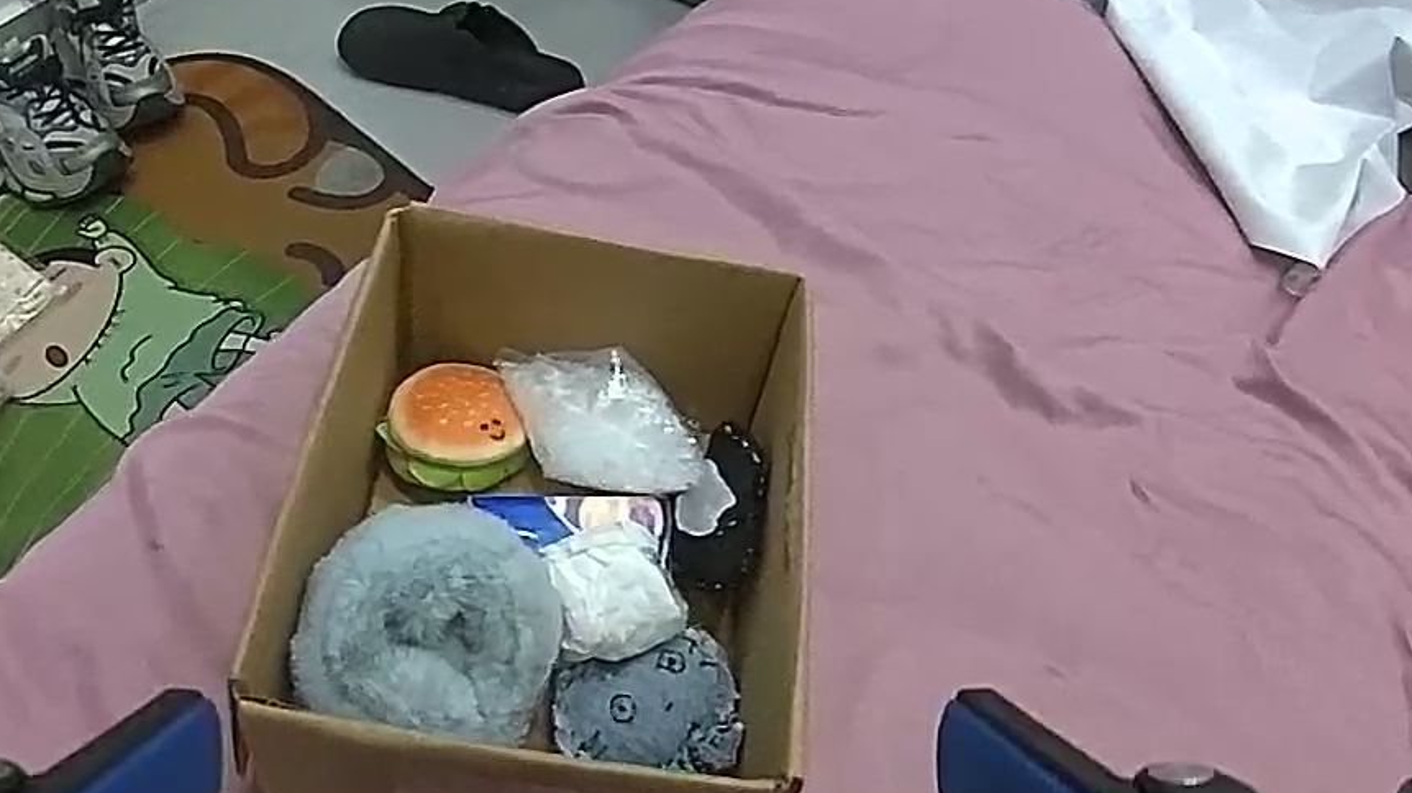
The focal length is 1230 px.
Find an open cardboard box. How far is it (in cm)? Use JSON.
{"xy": [337, 453], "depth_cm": 38.9}
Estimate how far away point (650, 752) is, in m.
0.377
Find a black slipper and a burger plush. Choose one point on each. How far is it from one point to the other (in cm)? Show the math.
Black slipper: at (460, 54), depth ≈ 130.8 cm
Burger plush: at (455, 423), depth ≈ 43.6 cm
Gap in the image plane ≈ 41.2 cm
Depth gap = 130.8 - 43.6 = 87.2 cm
Straight-line distance = √(gap in the image plane² + depth gap²) = √(41.2² + 87.2²) = 96.4 cm
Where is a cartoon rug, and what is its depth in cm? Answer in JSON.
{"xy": [140, 321], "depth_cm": 107.8}
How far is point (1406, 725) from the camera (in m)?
0.408
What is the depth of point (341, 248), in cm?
116.6
